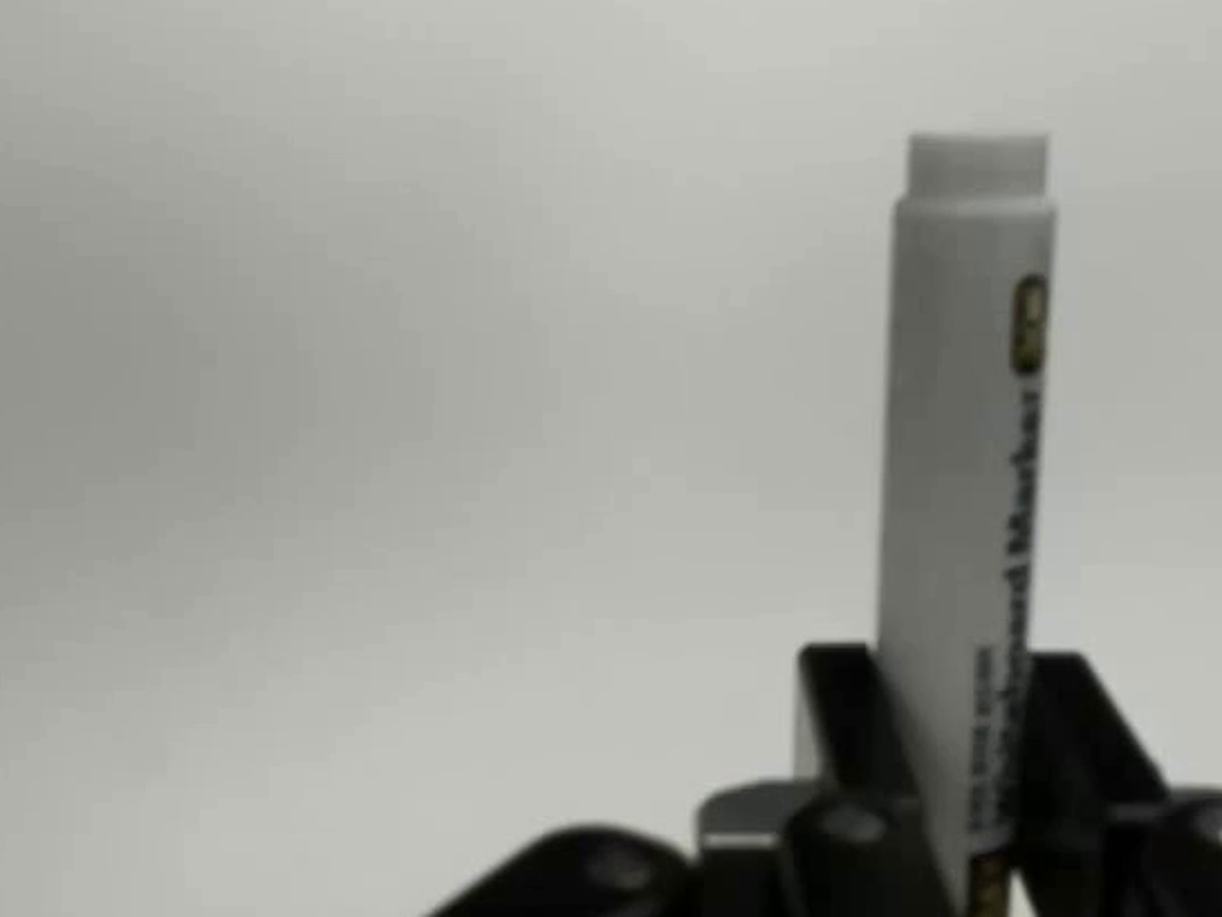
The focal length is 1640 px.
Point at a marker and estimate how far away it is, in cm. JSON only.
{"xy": [974, 225], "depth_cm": 14.8}
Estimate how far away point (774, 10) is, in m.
0.450
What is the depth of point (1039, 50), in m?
0.469
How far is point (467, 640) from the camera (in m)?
0.333
